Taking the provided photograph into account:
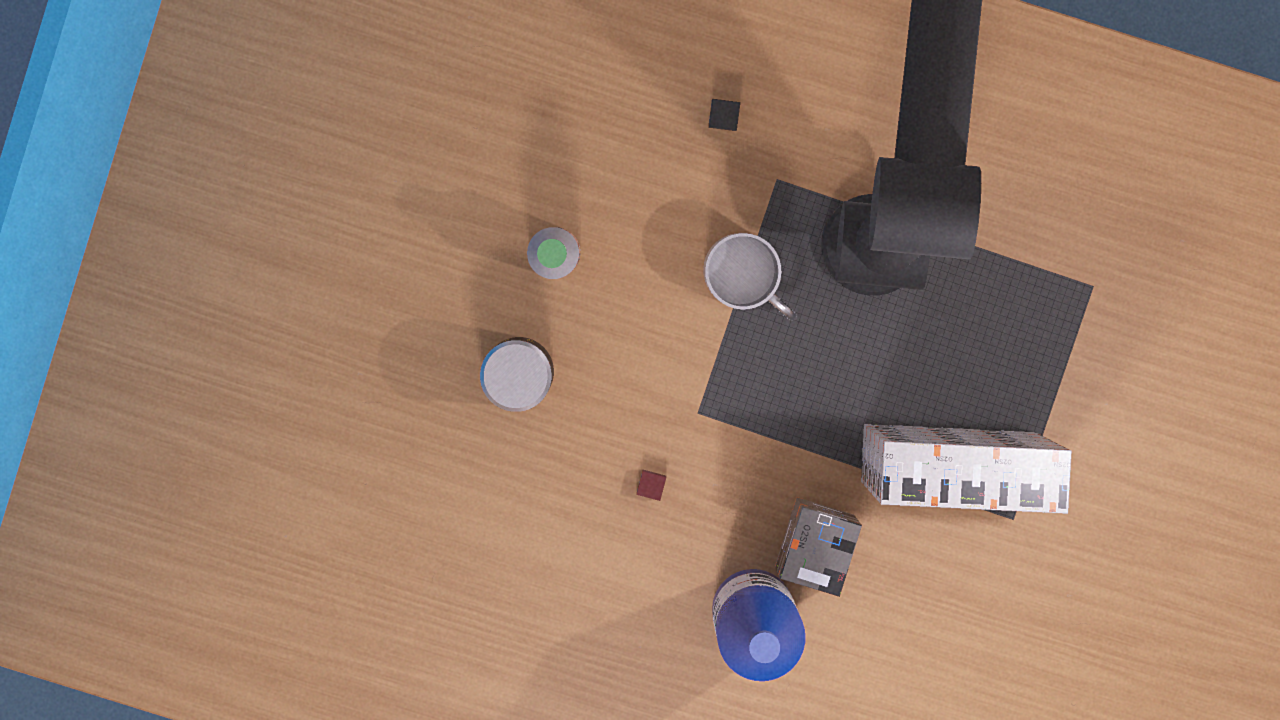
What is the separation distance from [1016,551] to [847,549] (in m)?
0.23

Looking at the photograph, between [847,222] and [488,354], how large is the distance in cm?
40.1

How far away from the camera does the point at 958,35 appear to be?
285.1 centimetres

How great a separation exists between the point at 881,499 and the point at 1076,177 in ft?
1.58

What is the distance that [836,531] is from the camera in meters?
3.31

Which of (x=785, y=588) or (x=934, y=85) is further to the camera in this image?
(x=785, y=588)

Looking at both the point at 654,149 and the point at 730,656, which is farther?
the point at 654,149

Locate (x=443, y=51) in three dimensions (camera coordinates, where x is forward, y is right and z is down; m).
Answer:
(3.416, -0.209, -0.328)

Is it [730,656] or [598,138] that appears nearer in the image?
[730,656]

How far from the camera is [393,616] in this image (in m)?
3.44

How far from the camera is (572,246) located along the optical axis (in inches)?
130.31

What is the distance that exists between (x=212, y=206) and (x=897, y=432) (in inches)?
30.21

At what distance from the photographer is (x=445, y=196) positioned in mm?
3422

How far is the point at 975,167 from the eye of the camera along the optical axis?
282.4cm

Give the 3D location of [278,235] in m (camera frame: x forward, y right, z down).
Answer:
(3.424, -0.385, -0.133)

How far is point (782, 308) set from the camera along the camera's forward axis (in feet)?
10.96

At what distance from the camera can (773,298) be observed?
3.34 m
